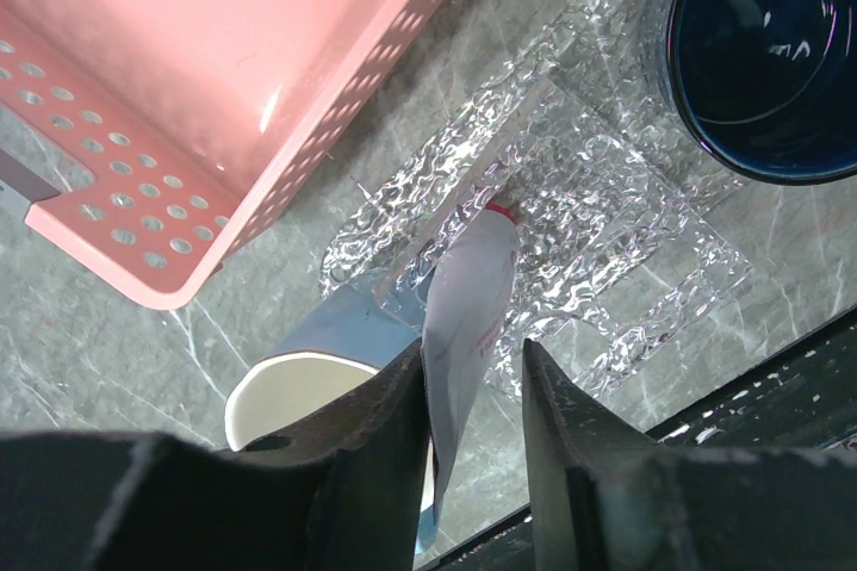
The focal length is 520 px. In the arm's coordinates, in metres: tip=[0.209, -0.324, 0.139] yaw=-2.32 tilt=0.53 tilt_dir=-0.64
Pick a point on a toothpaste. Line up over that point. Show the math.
Toothpaste: pixel (472, 280)
Going straight down, the gripper lands at: (479, 349)
Error right in the picture ≈ -0.004 m
Error up in the picture ≈ 0.017 m
Picture right, in the arm's axes = (cos(yaw), sin(yaw)) = (cos(-2.32), sin(-2.32)) = (-0.681, -0.732)
Picture up, in the arm's axes = (-sin(yaw), cos(yaw)) = (0.732, -0.681)
Move = error right × picture right + error up × picture up = -0.004 × (-0.681, -0.732) + 0.017 × (0.732, -0.681) = (0.015, -0.009) m
New position = tip + move = (0.209, -0.324) + (0.015, -0.009) = (0.224, -0.333) m
Distance to move = √(0.015² + (-0.009)²) = 0.017 m
Lined up before moving (within 0.02 m)? 0.017 < 0.02, so yes
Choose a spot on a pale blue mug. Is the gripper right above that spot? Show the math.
Pale blue mug: pixel (320, 340)
Going straight down, the gripper lands at: (479, 349)
Error right in the picture ≈ -0.058 m
Error up in the picture ≈ -0.010 m
Picture right, in the arm's axes = (cos(yaw), sin(yaw)) = (cos(-2.32), sin(-2.32)) = (-0.681, -0.732)
Picture up, in the arm's axes = (-sin(yaw), cos(yaw)) = (0.732, -0.681)
Move = error right × picture right + error up × picture up = -0.058 × (-0.681, -0.732) + (-0.010) × (0.732, -0.681) = (0.032, 0.049) m
New position = tip + move = (0.209, -0.324) + (0.032, 0.049) = (0.241, -0.275) m
Distance to move = √(0.032² + 0.049²) = 0.059 m
Lined up (within 0.02 m)? 0.059 ≥ 0.02, so no
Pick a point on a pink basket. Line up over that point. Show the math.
Pink basket: pixel (175, 118)
Going straight down, the gripper lands at: (479, 349)
Error right in the picture ≈ -0.166 m
Error up in the picture ≈ 0.057 m
Picture right, in the arm's axes = (cos(yaw), sin(yaw)) = (cos(-2.32), sin(-2.32)) = (-0.681, -0.732)
Picture up, in the arm's axes = (-sin(yaw), cos(yaw)) = (0.732, -0.681)
Move = error right × picture right + error up × picture up = -0.166 × (-0.681, -0.732) + 0.057 × (0.732, -0.681) = (0.155, 0.083) m
New position = tip + move = (0.209, -0.324) + (0.155, 0.083) = (0.364, -0.241) m
Distance to move = √(0.155² + 0.083²) = 0.176 m
Lined up before moving (within 0.02 m)? 0.176 ≥ 0.02, so no
